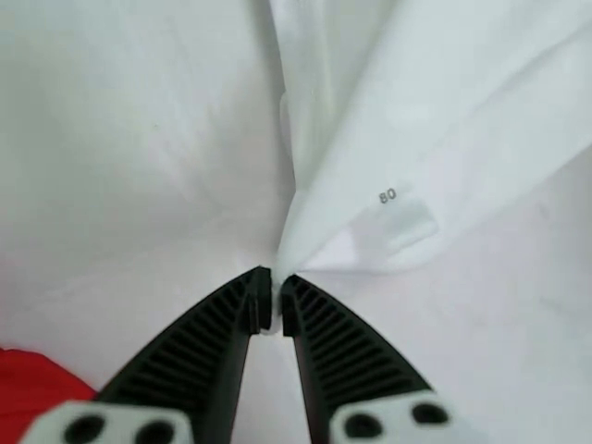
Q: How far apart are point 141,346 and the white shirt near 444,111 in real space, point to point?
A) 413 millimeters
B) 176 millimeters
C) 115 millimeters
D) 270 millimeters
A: B) 176 millimeters
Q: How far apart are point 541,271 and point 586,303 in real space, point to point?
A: 23 millimeters
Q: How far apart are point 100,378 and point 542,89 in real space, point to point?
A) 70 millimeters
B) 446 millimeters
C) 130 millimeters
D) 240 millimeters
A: D) 240 millimeters
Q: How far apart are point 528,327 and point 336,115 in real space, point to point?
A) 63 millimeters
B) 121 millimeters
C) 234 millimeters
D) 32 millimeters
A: B) 121 millimeters
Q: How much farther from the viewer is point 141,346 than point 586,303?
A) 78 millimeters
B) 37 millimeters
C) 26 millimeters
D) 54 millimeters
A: B) 37 millimeters
